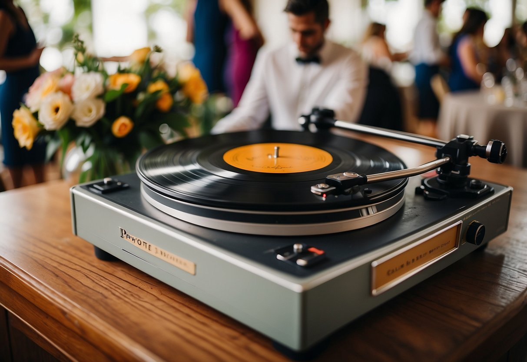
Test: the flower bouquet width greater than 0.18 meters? Yes.
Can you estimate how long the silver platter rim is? ~0.260 meters.
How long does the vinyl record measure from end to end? ~0.301 meters.
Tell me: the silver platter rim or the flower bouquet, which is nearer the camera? The silver platter rim.
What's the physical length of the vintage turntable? ~0.449 meters.
